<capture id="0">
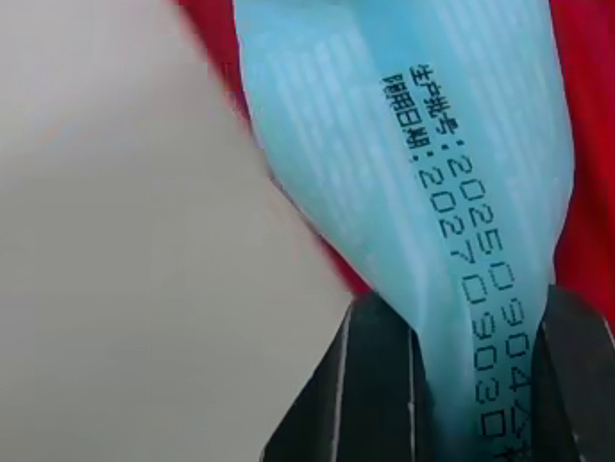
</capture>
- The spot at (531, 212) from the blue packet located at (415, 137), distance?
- About 0.015 m, straight-line.
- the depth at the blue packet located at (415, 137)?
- Somewhere near 0.077 m.
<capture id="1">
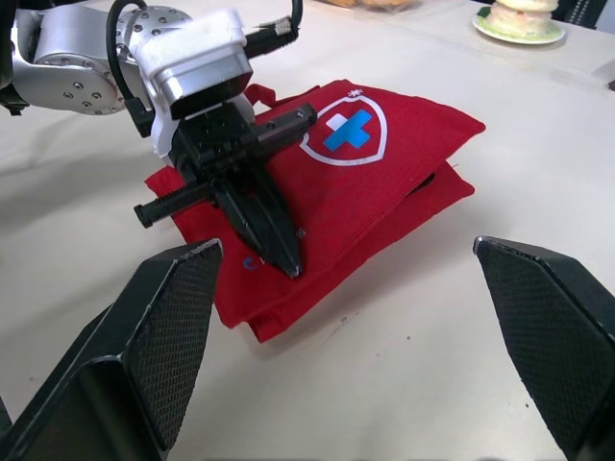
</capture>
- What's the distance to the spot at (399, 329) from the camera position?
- 0.224 m, roughly.
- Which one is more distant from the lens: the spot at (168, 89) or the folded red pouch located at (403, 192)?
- Farther: the folded red pouch located at (403, 192)
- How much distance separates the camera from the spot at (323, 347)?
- It's roughly 0.219 m from the lens.
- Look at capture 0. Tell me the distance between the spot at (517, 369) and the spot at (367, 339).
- The distance is about 0.017 m.
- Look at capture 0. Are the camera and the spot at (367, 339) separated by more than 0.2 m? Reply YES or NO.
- NO
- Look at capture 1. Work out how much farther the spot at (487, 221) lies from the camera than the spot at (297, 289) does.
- The spot at (487, 221) is farther by 0.075 m.
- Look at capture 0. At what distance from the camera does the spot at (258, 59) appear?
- Maybe 0.085 m.
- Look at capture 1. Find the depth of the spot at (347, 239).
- Estimated at 0.208 m.
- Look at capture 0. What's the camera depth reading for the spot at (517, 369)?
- Roughly 0.072 m from the viewpoint.
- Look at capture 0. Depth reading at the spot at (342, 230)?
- Roughly 0.077 m.
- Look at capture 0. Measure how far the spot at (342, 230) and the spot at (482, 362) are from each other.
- 0.021 m or so.
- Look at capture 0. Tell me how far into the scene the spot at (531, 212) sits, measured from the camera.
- 0.076 m, roughly.
